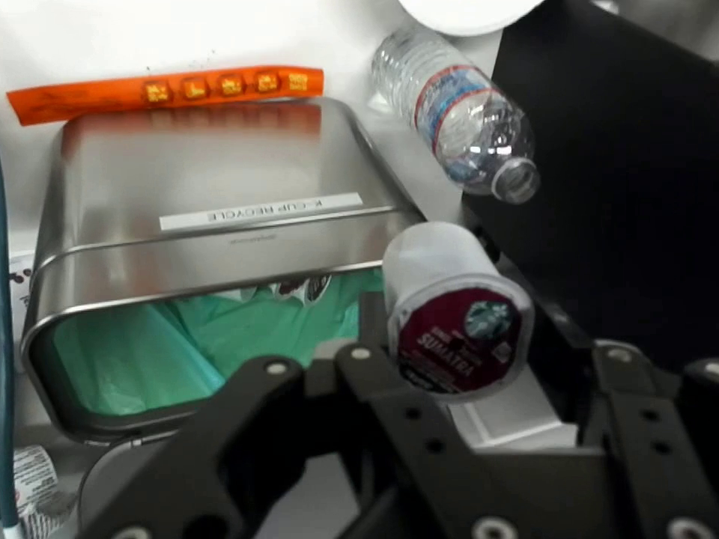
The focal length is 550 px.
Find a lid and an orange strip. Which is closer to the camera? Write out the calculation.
Lid: pixel (225, 197), depth ≈ 33.3 cm
Orange strip: pixel (46, 103), depth ≈ 38.9 cm
Compare the depths: 33.3 < 38.9
Closer to the camera: lid
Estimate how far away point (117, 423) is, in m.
0.332
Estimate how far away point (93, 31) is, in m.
0.370
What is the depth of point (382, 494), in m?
0.088
